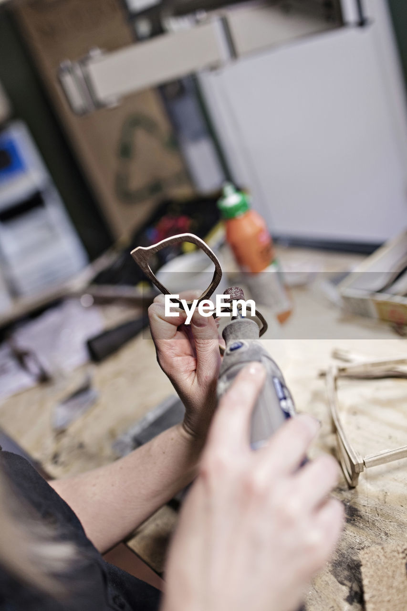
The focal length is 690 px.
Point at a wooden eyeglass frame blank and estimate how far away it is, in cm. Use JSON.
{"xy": [150, 250], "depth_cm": 43.6}
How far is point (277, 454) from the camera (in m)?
0.348
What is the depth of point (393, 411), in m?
0.519
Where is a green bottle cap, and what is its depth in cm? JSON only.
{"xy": [233, 202], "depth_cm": 69.3}
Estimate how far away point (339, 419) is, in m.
0.522
